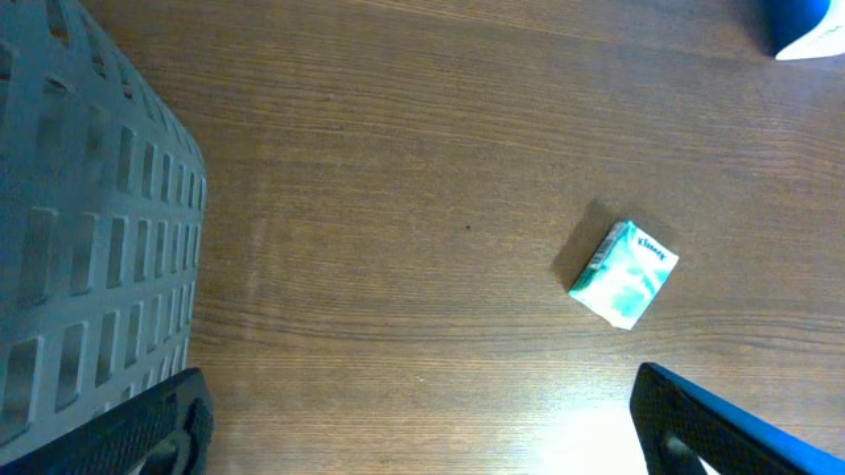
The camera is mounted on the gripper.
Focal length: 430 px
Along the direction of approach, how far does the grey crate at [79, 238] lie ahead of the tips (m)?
Roughly 0.053 m.
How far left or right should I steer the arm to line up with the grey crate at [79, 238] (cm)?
11.1 cm to the left.
